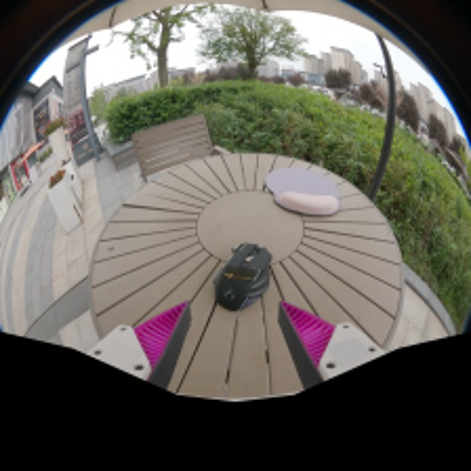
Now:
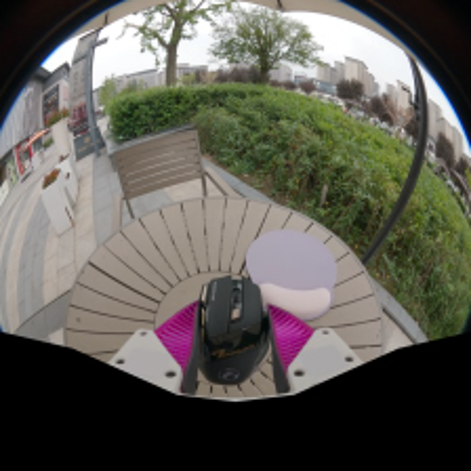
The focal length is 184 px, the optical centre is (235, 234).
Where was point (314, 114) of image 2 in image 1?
[304, 102]
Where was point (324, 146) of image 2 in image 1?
[316, 127]
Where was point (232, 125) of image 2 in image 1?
[229, 117]
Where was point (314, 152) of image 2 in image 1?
[307, 133]
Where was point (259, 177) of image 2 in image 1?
hidden
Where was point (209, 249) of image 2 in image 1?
[234, 180]
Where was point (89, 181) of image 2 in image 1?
[93, 183]
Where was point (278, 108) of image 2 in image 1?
[270, 99]
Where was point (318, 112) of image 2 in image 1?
[308, 99]
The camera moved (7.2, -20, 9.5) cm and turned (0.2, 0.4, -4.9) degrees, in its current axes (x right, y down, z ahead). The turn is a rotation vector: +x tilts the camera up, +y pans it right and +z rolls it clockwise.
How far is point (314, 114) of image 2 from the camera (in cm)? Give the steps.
In image 1: (304, 102)
Lens distortion: too large to triangulate
Depth by eye ≈ 196.5 cm
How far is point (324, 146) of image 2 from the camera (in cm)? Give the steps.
In image 1: (316, 127)
Lens distortion: too large to triangulate
Depth by eye ≈ 151.9 cm
